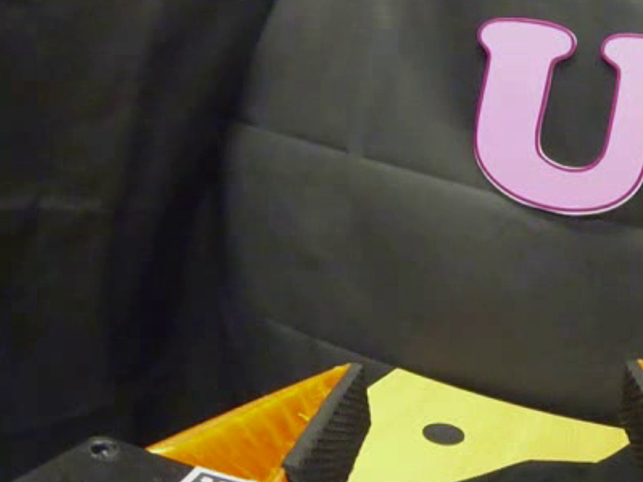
Between the surface at (x=426, y=292) and the yellow wooden table at (x=405, y=466), the more distant from the lens is the surface at (x=426, y=292).
The camera sees the surface at (x=402, y=142) at a depth of 805 millimeters.
The actual distance between the surface at (x=445, y=191) and the surface at (x=593, y=86) is close to 292 millimeters.
Seen from the camera, the surface at (x=445, y=191) lies at a depth of 762 millimeters.
